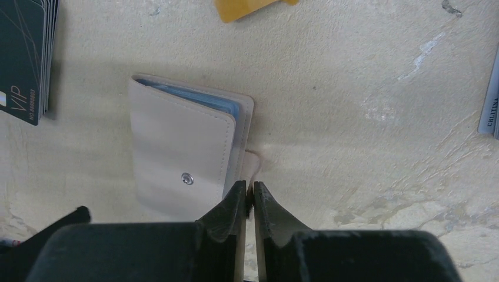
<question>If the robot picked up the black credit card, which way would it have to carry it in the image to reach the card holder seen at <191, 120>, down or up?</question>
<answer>down</answer>
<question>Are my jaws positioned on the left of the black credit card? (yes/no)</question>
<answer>no</answer>
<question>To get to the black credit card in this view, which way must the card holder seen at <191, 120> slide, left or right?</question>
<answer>left</answer>
